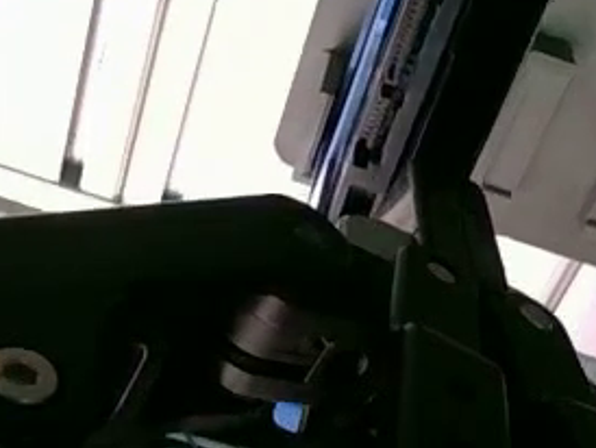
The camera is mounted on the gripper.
the surface at (101, 327) camera distance	8.6 cm
the surface at (268, 48) camera distance	31.2 cm
the surface at (555, 112) camera distance	30.1 cm
the surface at (85, 38) camera distance	31.9 cm
